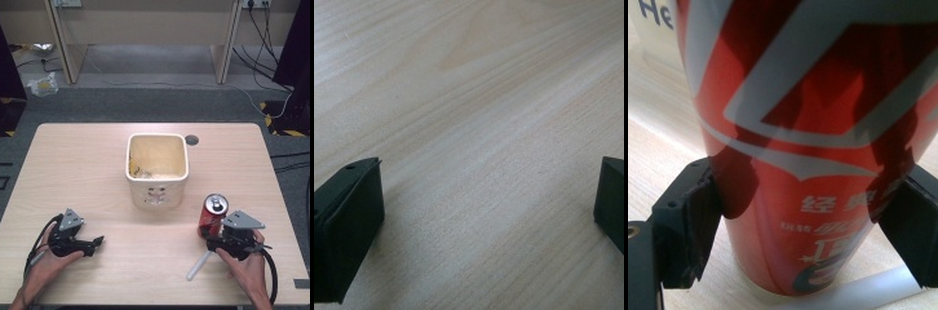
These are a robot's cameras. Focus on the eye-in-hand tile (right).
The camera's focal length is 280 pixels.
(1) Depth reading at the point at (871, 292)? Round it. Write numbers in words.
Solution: five inches
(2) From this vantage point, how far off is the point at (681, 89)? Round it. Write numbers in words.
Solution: eight inches
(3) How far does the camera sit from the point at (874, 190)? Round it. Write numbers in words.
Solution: two inches
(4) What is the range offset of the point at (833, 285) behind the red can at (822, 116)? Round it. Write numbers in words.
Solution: four inches
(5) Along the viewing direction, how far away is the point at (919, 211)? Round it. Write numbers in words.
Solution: three inches
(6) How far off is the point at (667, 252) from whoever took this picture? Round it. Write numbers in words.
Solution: three inches
